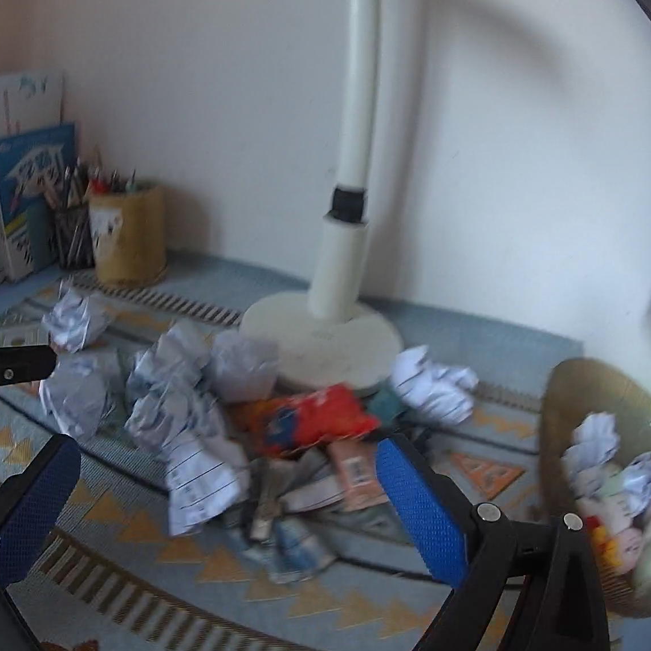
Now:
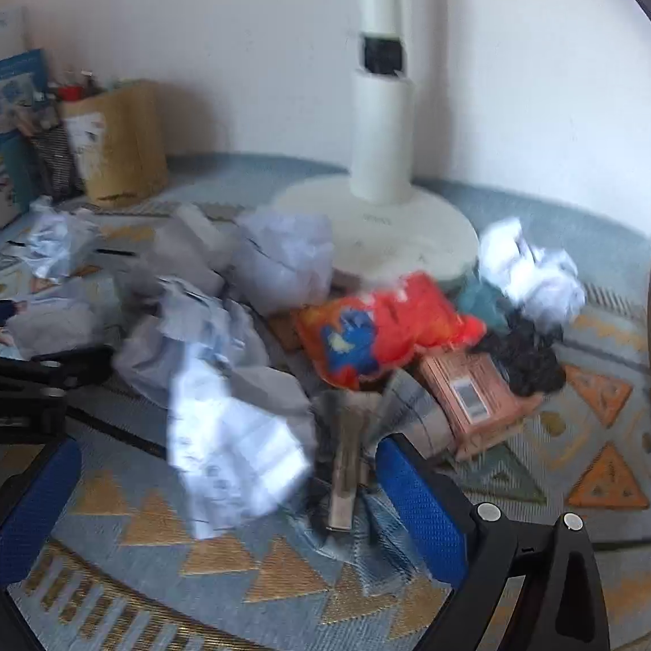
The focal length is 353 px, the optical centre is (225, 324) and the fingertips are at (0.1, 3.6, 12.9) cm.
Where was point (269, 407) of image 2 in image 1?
[223, 460]
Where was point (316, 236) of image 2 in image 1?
[267, 356]
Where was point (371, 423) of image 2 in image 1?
[287, 480]
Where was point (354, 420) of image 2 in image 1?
[276, 477]
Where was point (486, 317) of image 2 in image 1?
[384, 417]
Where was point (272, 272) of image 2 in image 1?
[234, 376]
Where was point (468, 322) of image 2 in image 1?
[369, 421]
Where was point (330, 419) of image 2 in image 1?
[260, 475]
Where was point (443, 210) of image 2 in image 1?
[378, 328]
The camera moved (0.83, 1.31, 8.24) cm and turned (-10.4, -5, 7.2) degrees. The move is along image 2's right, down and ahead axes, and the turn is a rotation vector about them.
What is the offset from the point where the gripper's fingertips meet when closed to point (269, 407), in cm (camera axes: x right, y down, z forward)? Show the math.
Same point in image 1: (223, 460)
Lens distortion: too large to triangulate
Depth ≈ 10.0 cm
Right of the camera = (x - centre x) * depth / focal length = (269 - 225) * 10.0 / 353 = 1.2 cm
Down from the camera = (y - centre y) * depth / focal length = (407 - 324) * 10.0 / 353 = 2.4 cm
Offset = (right, down, depth) - fingertips = (1.2, 2.4, 10.0) - (0.1, 3.6, 12.9) = (1.1, -1.2, -2.9) cm
Is that point where the fingertips would close? no
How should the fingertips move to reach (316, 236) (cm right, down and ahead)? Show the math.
Same point in image 1: (267, 356)
Lens distortion: too large to triangulate
Depth ≈ 15.5 cm
Right of the camera ≈ 4.2 cm
Down from the camera ≈ -4.0 cm
Offset = (right, down, depth) - fingertips = (4.2, -4.0, 15.5) - (0.1, 3.6, 12.9) = (4.1, -7.6, 2.6) cm
Is that point where the fingertips would close? no
